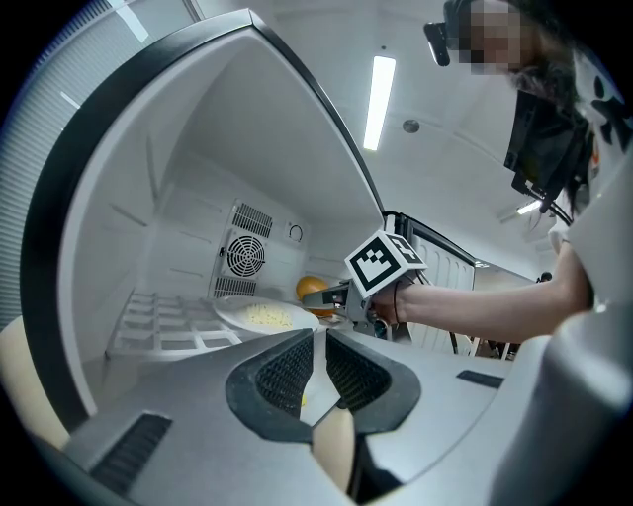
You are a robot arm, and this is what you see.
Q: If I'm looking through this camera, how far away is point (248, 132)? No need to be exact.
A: 139 millimetres.
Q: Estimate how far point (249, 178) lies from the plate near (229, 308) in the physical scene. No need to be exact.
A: 220 millimetres.
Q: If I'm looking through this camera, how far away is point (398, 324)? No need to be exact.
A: 184 millimetres.
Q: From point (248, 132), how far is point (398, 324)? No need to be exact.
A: 315 millimetres.
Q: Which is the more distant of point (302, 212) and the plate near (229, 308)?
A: Point (302, 212).
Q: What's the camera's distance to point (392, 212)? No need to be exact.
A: 315 millimetres.
